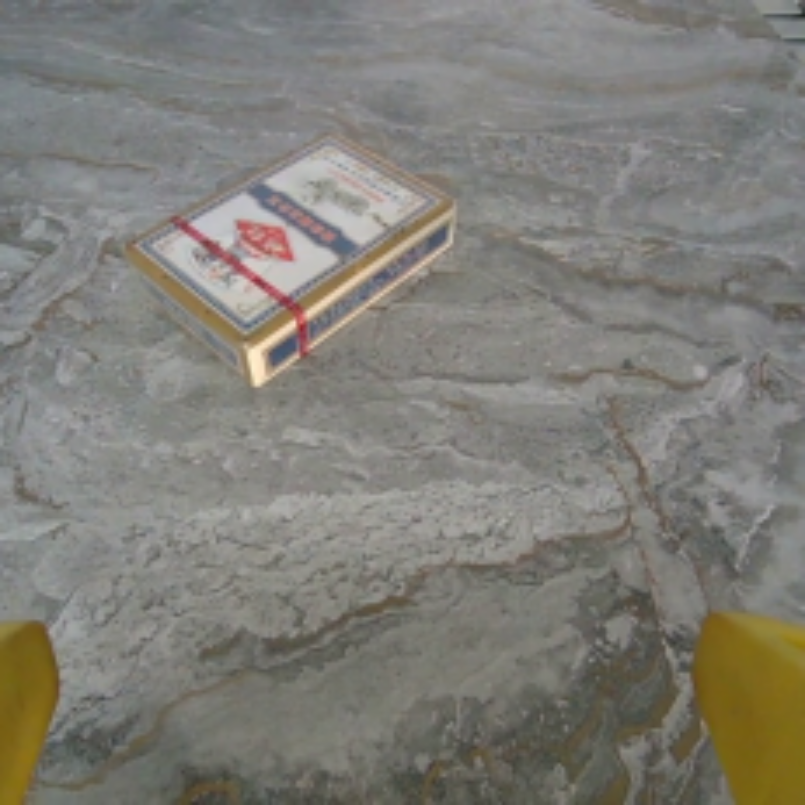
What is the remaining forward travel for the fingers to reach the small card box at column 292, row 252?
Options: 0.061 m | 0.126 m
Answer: 0.126 m
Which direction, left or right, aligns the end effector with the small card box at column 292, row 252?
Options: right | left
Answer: left
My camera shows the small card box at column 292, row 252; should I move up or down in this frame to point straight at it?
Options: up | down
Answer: up
